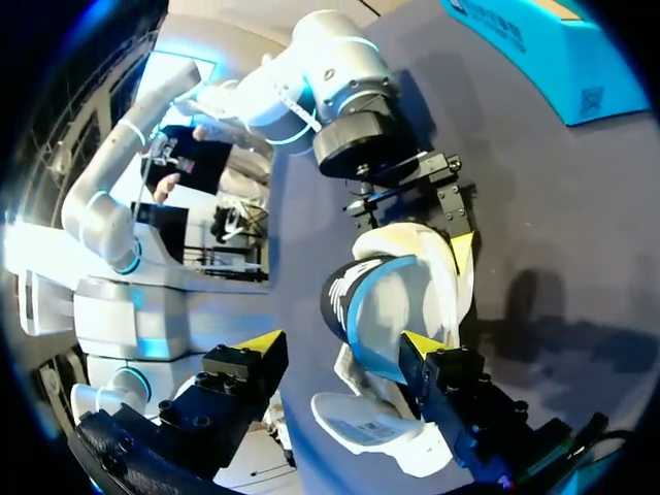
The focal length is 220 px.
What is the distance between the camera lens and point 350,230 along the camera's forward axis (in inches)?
13.15

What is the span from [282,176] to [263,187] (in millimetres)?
1054

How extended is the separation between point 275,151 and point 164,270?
519 millimetres

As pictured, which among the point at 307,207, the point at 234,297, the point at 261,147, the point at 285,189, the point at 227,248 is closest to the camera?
the point at 307,207

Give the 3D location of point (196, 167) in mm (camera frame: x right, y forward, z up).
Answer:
(-1051, 1197, 613)

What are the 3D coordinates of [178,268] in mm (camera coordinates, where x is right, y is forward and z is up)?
(-555, 575, -50)

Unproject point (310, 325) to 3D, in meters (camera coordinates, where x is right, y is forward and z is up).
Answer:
(-0.061, 0.382, -0.132)

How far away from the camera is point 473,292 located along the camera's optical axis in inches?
7.57

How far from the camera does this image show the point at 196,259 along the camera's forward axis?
2.188 meters

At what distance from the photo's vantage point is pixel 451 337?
13.3 centimetres

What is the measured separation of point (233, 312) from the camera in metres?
0.698

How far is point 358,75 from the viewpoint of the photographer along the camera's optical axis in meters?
0.157

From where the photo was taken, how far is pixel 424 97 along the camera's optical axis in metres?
0.247

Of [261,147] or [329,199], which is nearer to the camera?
[329,199]

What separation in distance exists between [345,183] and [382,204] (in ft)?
0.301

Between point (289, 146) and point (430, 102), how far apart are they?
0.232 meters

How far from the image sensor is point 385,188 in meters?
0.213

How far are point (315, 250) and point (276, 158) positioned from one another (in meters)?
0.375

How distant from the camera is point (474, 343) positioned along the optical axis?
0.598ft

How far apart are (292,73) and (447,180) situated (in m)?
0.230

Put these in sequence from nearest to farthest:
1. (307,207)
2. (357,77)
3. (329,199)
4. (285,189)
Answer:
(357,77) → (329,199) → (307,207) → (285,189)

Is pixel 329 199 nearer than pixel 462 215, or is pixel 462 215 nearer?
pixel 462 215

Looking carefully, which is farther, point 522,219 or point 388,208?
point 388,208
